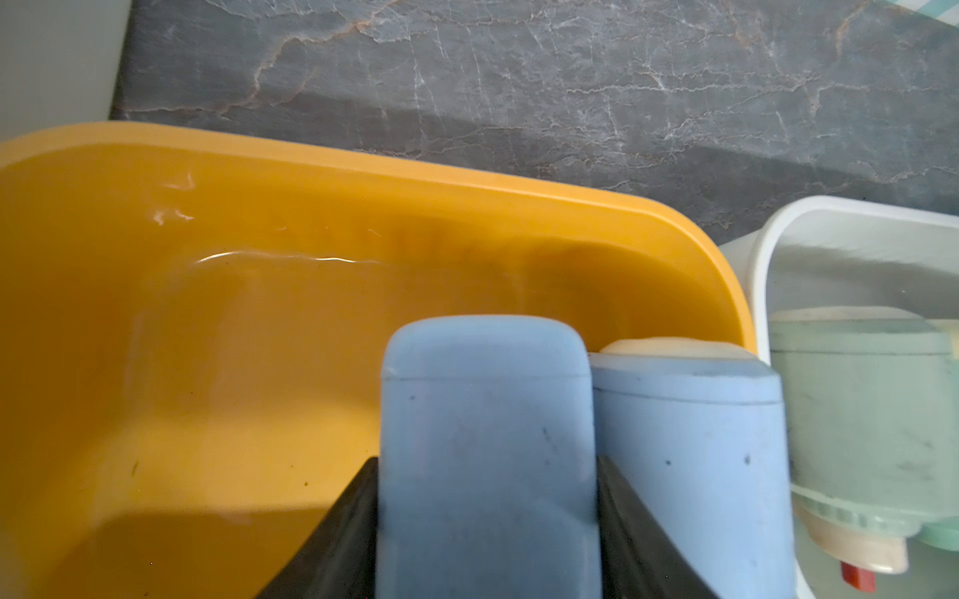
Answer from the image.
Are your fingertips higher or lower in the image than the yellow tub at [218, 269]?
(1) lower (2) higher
1
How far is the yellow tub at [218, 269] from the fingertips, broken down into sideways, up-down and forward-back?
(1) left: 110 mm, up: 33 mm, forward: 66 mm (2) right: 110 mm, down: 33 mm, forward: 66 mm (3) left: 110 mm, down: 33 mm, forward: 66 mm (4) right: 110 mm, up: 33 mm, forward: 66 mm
1
